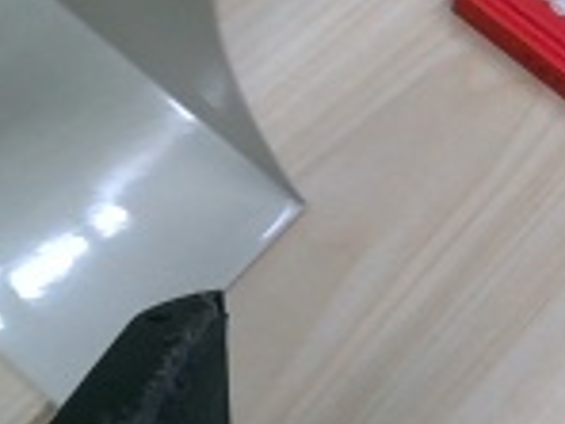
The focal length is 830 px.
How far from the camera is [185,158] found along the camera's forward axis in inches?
9.57

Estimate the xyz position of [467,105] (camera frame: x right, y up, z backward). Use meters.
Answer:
(0.057, 0.032, -0.251)

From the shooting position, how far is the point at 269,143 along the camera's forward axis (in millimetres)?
247

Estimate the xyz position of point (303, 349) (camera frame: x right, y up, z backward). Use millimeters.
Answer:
(6, -37, -222)

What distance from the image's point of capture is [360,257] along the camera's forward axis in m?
0.232

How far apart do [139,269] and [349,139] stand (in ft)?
0.233

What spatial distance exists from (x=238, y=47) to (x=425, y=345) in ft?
0.350

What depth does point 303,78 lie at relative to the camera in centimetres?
25.5

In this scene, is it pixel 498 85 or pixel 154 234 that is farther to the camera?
pixel 498 85

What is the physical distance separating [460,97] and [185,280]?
99mm

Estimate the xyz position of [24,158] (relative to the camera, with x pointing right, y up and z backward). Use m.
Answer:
(-0.071, 0.014, -0.244)

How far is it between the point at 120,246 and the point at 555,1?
0.488 feet

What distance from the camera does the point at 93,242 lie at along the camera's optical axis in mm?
233

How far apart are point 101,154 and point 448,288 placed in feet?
0.343

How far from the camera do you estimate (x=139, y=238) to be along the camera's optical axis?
0.766 feet

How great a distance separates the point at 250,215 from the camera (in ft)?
0.774

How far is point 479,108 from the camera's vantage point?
251mm

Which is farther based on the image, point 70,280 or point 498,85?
point 498,85

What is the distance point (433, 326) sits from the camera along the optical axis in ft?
0.734

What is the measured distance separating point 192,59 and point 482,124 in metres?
0.089
